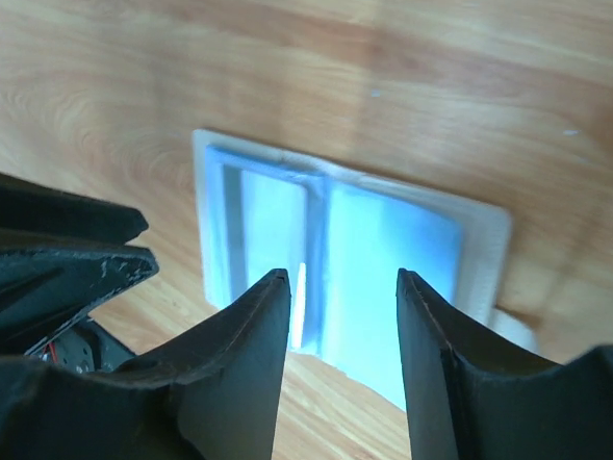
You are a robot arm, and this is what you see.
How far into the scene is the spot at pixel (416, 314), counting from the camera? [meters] 0.103 meters
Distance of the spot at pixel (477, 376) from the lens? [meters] 0.059 meters
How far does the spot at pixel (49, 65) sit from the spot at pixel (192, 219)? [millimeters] 147 millimeters
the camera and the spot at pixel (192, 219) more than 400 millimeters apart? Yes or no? no
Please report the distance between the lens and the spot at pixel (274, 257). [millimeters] 226 millimeters
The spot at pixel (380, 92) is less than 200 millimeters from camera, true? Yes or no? yes
